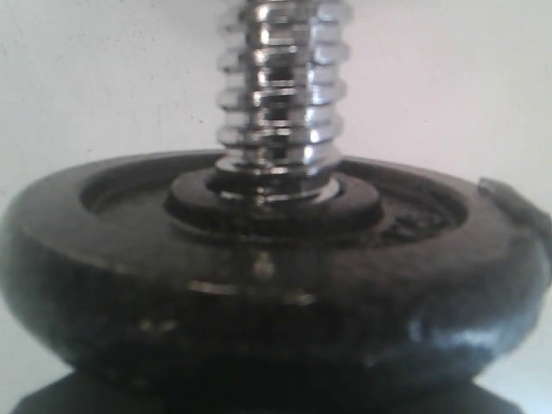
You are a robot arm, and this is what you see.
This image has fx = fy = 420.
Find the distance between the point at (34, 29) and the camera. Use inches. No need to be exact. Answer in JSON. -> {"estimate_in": 5}
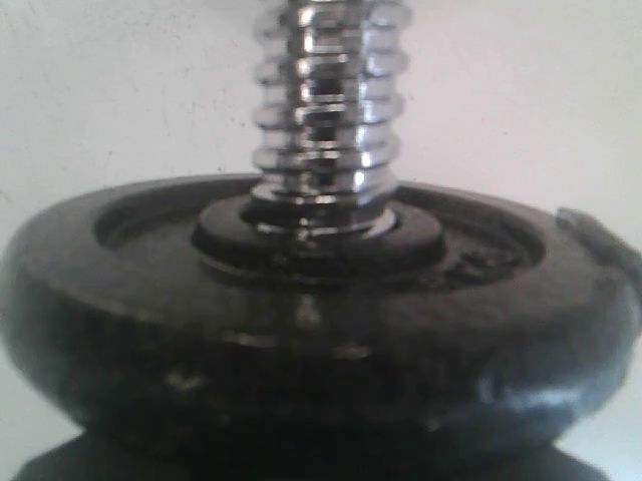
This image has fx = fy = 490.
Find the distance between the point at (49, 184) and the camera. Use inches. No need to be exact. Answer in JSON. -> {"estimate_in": 6}
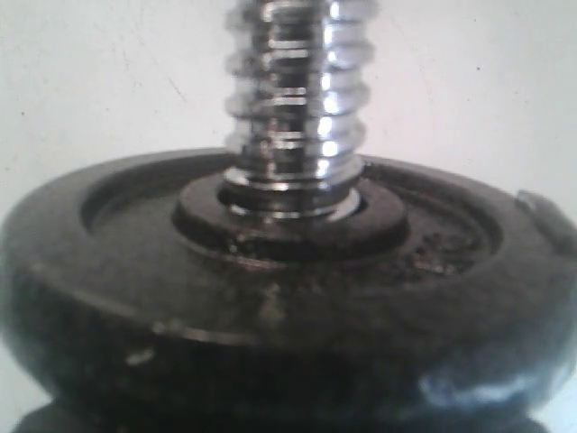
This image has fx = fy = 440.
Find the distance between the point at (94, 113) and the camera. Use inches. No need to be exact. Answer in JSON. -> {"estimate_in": 6}
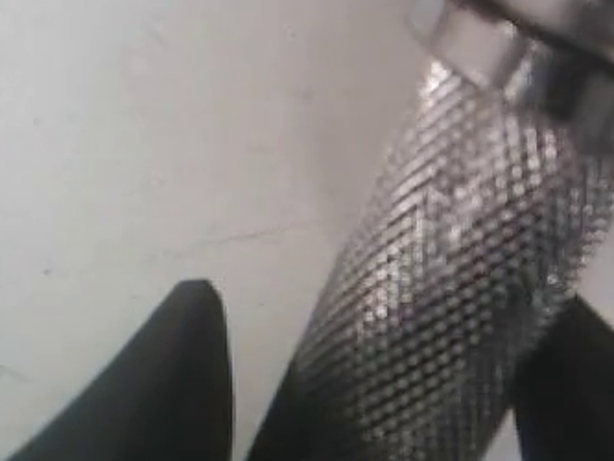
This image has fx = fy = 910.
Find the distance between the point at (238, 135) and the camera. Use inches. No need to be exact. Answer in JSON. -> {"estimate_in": 6}
